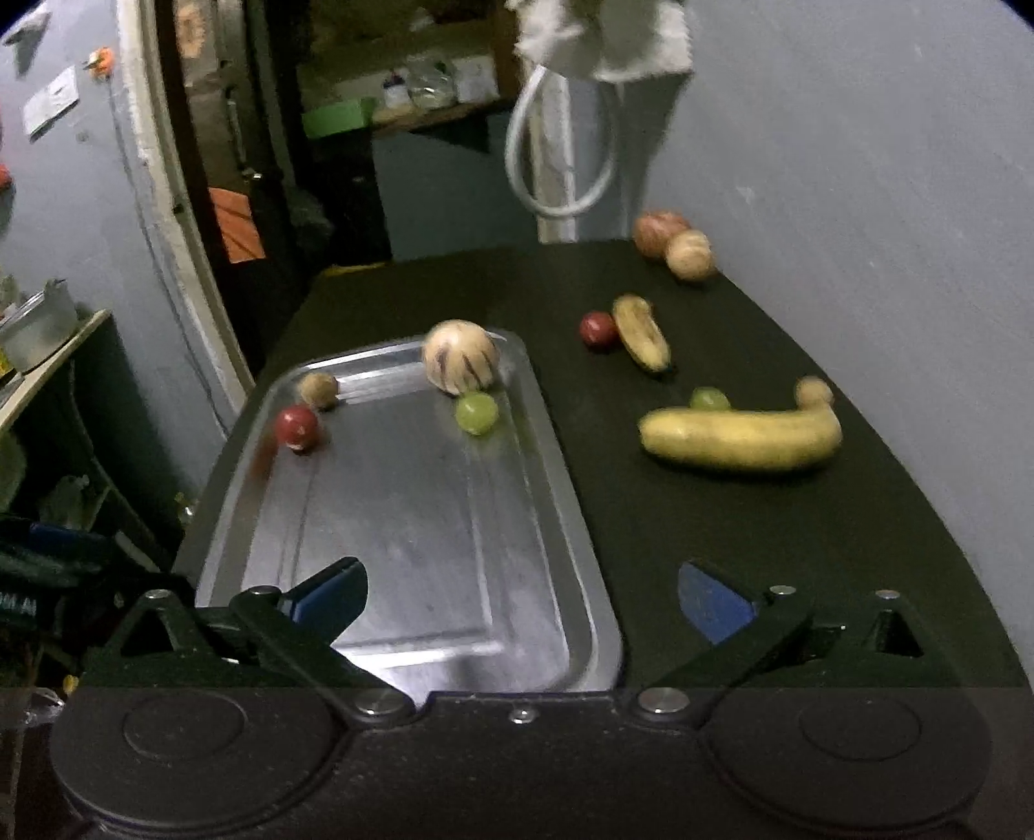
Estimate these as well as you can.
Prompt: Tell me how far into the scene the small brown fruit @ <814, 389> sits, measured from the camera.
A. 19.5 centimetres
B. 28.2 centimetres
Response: B.

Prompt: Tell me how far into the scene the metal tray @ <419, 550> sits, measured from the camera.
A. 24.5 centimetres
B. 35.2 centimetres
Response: A.

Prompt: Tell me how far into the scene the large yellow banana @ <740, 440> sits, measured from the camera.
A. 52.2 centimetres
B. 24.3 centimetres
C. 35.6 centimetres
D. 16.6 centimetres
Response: B.

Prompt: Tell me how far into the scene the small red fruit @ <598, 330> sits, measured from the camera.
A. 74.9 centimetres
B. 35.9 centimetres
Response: B.

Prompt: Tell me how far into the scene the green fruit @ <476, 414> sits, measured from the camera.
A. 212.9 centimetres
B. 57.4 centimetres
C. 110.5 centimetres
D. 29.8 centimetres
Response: D.

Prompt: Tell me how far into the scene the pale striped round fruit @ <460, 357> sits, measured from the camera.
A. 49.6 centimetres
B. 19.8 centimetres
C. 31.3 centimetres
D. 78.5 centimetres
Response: C.

